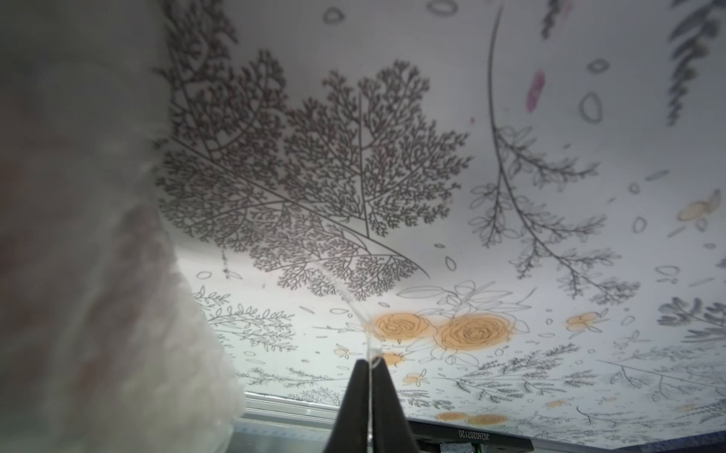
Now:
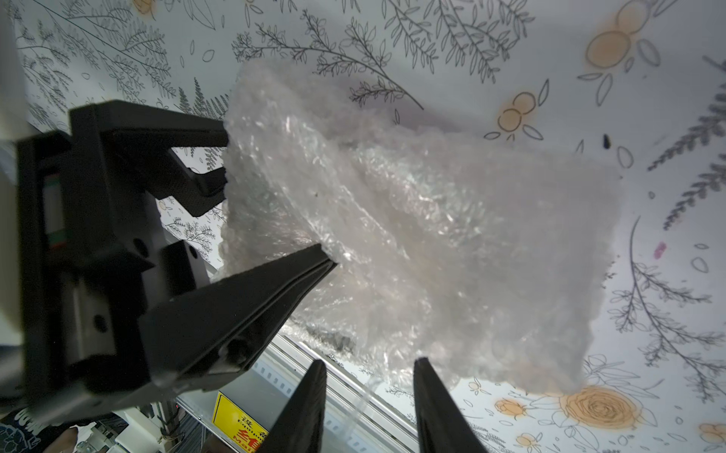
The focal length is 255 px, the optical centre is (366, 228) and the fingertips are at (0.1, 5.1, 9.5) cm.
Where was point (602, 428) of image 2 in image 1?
[480, 348]
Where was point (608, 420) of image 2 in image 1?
[484, 340]
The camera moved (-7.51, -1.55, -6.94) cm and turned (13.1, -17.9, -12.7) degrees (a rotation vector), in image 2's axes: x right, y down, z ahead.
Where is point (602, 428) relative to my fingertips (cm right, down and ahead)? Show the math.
In image 1: (480, 348)
Lens distortion: small
Corrected for the turn = (480, 348) rotated by (-13.1, 17.9, 12.7) degrees = (578, 516)
Shift in y = 516 - 428 = 88 px
Pixels from centre = 516 - 228 = 288 px
Depth = (focal length · move down - pixels from centre · move ahead) / shift = (255 · (-1.55) - 288 · (-6.94)) / 88 = (-395.25 - (-1998.72)) / 88 = 1603.47 / 88 = 18.2 cm
Right of the camera ≈ 17.0 cm
Down from the camera ≈ 13.4 cm
From the fingertips = (right, down, depth) - fingertips = (17.0, 13.4, 18.2) - (0.1, 5.1, 9.5) = (16.9, 8.3, 8.7) cm
Would the fingertips close on that exact spot? no
